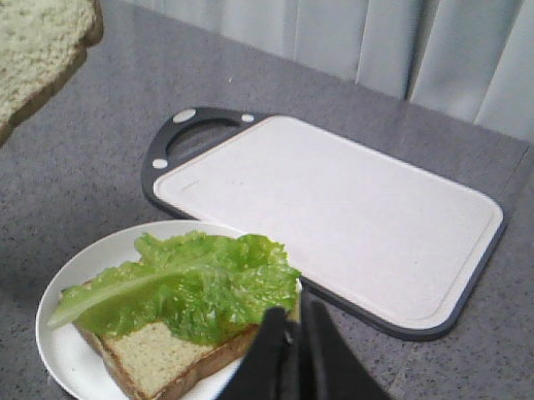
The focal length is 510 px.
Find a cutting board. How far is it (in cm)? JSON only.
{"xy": [395, 240], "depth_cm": 47.3}
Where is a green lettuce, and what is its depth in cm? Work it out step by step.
Pixel: (209, 285)
Endpoints: (89, 281), (297, 293)
Size in pixels = √((297 - 89)² + (293 - 281)²) = 208 px
Real size ≈ 14.0 cm
Depth = focal length · real size / size in pixels = 510 · 14.0 / 208 = 34.3 cm
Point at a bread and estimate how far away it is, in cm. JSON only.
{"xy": [154, 366], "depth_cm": 31.5}
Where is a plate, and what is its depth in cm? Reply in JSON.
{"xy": [71, 362], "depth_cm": 33.2}
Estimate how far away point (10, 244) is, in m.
0.421
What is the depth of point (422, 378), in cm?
35.7
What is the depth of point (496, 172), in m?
0.613
